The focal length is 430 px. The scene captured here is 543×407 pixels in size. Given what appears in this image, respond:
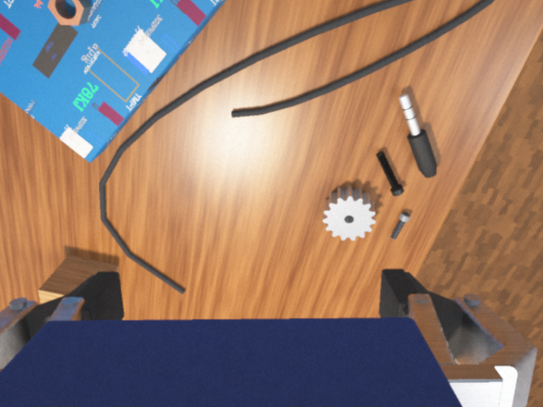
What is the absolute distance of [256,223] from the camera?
0.355m

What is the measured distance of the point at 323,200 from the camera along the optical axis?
33.6 cm

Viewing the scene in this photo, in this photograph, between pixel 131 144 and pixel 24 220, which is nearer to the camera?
pixel 131 144

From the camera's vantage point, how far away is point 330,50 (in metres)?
0.278

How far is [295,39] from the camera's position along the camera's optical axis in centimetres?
27.3

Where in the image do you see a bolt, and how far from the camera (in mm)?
[389,175], 310 mm

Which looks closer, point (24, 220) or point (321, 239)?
point (321, 239)

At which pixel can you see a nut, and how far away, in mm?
[60, 7], 258 mm

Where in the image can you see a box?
(92, 55)

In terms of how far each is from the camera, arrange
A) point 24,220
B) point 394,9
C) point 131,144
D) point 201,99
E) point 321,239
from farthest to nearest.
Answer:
point 24,220 > point 321,239 > point 131,144 > point 201,99 > point 394,9

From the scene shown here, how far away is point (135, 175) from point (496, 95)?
271mm

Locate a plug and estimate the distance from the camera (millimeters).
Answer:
[418,141], 288 millimeters

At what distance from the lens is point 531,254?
137.3cm

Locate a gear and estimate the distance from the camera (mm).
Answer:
(349, 213), 319 mm

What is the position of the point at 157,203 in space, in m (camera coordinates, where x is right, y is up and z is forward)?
(-0.095, 0.000, 0.358)

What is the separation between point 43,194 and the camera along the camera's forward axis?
36.7 cm

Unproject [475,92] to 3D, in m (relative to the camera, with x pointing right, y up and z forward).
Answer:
(0.135, 0.073, 0.280)

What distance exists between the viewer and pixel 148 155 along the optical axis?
13.20 inches

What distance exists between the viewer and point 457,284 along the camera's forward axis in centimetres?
147.0

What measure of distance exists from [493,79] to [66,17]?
26.9 cm

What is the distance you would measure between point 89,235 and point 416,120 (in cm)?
29.1

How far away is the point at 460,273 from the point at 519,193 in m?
0.335
